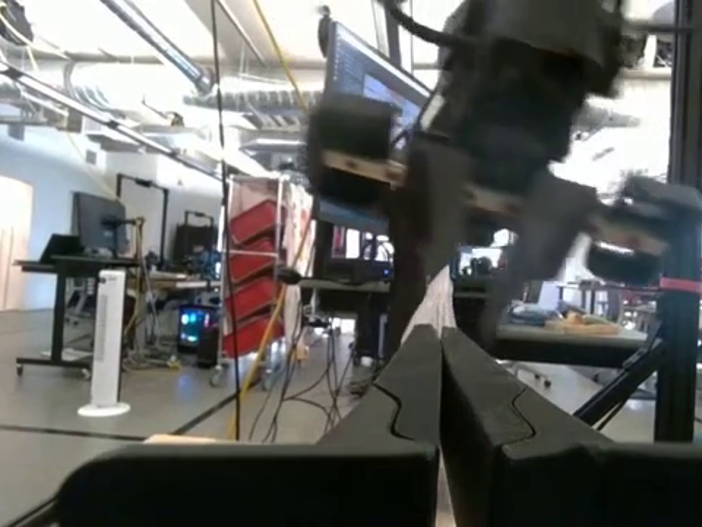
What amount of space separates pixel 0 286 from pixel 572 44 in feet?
20.362

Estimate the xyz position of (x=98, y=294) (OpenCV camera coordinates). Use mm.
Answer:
(-1670, 211, 3299)

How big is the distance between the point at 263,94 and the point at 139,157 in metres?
1.785

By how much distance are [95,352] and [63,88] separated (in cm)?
278.5

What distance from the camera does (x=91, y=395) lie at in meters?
3.548

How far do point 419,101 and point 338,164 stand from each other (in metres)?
1.061

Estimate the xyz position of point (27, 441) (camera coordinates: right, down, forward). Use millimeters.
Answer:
(-1747, 965, 2703)

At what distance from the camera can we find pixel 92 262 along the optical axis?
12.286 feet

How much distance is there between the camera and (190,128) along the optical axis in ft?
16.635

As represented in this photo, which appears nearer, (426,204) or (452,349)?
(452,349)

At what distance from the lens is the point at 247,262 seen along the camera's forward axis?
3691mm

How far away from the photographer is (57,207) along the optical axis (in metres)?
5.409

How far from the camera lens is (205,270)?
16.584 ft

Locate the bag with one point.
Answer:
(433, 299)

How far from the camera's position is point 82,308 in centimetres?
414.4

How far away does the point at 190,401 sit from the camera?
137.74 inches

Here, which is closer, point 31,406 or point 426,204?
point 426,204
